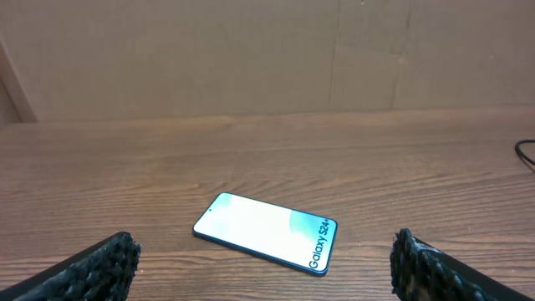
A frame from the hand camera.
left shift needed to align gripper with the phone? No.
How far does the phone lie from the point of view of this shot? 29.9 cm.
